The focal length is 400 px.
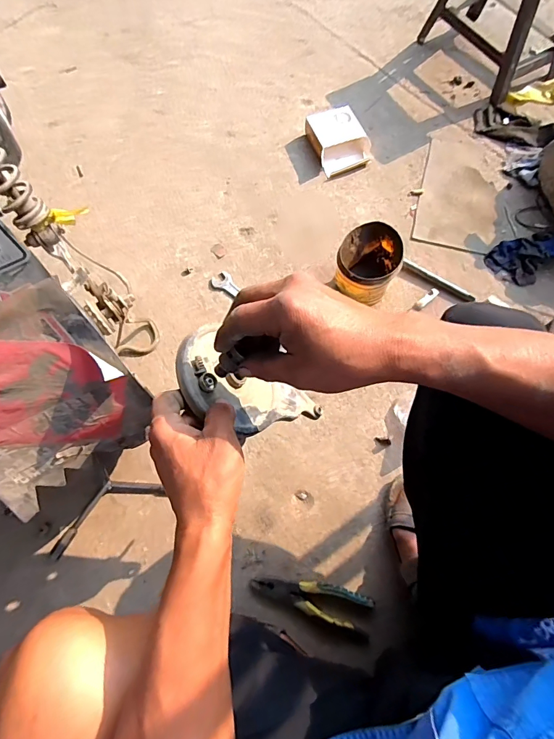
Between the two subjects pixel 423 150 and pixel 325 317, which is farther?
pixel 423 150

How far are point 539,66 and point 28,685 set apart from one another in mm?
1257

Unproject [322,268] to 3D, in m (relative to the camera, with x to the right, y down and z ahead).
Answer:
(0.090, -0.199, 0.790)

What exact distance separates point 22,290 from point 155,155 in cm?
70.3

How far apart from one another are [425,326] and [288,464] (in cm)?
44.6

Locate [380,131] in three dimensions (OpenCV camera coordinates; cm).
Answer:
(22.5, -52.0, 87.9)

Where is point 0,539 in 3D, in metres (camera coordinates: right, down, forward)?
(-0.441, 0.272, 0.644)

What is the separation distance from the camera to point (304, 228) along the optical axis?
2.720 feet

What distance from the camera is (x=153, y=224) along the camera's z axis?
842 millimetres

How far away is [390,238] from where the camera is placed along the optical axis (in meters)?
0.720

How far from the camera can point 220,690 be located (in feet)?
0.924

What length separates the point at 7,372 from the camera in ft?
1.186

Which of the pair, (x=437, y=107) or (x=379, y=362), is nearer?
(x=379, y=362)

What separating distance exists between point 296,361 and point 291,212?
0.634 m

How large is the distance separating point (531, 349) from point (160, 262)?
0.700 m

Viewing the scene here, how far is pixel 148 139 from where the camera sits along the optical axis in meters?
0.907

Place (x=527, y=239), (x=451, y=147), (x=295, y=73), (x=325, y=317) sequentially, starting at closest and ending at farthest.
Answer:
(x=325, y=317)
(x=527, y=239)
(x=451, y=147)
(x=295, y=73)

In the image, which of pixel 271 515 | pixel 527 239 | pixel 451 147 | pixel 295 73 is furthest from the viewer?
pixel 295 73

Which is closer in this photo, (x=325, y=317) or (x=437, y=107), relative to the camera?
(x=325, y=317)

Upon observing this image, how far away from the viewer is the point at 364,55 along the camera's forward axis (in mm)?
944

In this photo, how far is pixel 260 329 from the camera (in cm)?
29.2

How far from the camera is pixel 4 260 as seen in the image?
12.20 inches

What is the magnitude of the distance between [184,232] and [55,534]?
0.602 m
